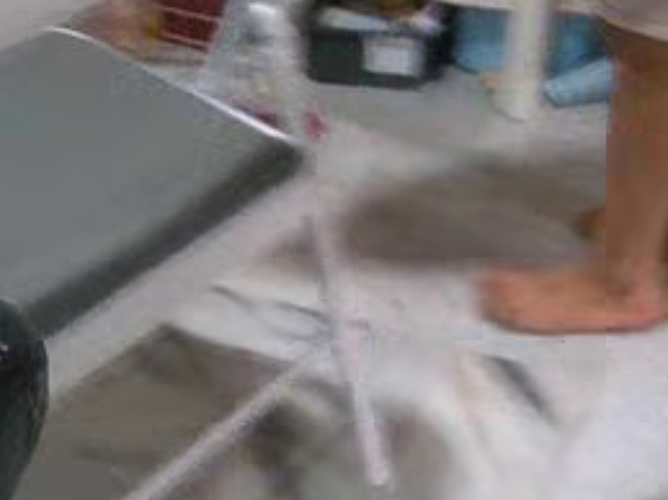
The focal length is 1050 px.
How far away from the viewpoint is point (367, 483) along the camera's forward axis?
40.05 inches

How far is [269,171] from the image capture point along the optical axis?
78.0 centimetres

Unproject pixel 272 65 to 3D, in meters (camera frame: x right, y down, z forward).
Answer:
(-0.048, -0.140, 0.804)

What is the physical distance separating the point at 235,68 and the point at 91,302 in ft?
0.838

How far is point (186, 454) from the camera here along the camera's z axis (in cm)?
84.0

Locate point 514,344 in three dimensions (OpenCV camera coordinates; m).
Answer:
(0.197, 0.105, 1.161)

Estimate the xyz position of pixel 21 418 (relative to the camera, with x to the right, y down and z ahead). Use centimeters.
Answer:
(-3.0, 1.6, 9.8)

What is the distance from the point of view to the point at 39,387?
0.104m

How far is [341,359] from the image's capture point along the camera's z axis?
0.934 metres

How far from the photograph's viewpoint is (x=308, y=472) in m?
1.030

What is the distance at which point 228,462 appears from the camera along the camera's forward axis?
1043 millimetres

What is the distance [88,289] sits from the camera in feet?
2.223

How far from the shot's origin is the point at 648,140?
110.8 cm
